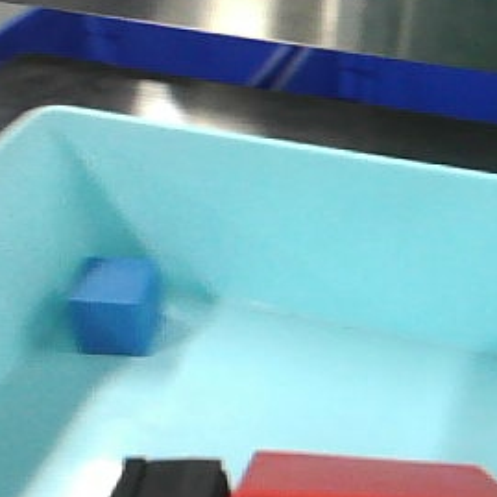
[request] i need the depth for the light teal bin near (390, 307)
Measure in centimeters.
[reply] 46.6
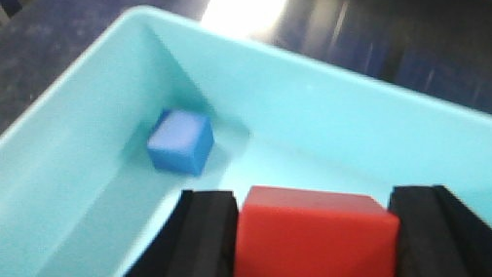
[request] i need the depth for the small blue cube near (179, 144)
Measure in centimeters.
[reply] 33.8
